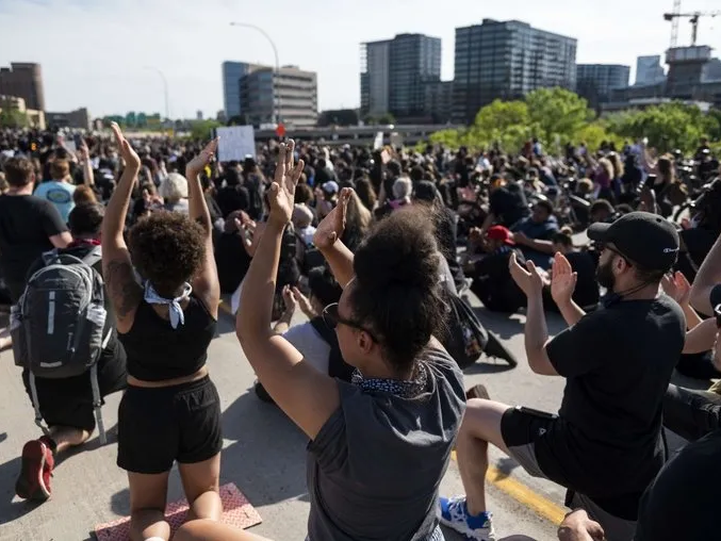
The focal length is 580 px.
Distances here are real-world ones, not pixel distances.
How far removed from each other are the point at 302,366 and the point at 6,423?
4.17 metres

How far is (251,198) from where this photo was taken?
1069 centimetres

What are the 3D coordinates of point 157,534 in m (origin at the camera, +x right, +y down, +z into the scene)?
(-1.00, 1.30, 2.83)

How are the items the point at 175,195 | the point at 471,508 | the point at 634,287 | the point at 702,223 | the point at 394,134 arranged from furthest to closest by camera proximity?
the point at 394,134 → the point at 175,195 → the point at 702,223 → the point at 471,508 → the point at 634,287

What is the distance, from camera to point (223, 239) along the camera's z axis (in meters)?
7.95

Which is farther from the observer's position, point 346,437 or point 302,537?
point 302,537

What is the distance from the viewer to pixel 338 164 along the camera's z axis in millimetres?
18457

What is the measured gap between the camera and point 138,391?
294 cm

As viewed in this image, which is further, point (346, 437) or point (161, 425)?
point (161, 425)

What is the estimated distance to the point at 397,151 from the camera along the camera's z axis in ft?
62.5

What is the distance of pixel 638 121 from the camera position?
55.9 metres

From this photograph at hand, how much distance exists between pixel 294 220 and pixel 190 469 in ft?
13.3

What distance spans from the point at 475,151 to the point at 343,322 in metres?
31.6

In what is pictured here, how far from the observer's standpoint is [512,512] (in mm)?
3656

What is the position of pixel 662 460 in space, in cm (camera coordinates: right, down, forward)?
(147, 92, 285)

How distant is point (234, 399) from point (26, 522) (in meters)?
1.98

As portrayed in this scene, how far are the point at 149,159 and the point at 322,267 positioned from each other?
10159mm

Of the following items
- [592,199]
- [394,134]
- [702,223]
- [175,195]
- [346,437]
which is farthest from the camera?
[394,134]

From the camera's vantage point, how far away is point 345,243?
594 centimetres

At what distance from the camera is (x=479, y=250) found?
8951 mm

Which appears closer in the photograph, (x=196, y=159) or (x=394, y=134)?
(x=196, y=159)

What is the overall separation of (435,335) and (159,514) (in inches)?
72.7

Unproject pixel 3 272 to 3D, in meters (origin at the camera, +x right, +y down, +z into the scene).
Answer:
(-3.38, 0.01, 5.40)
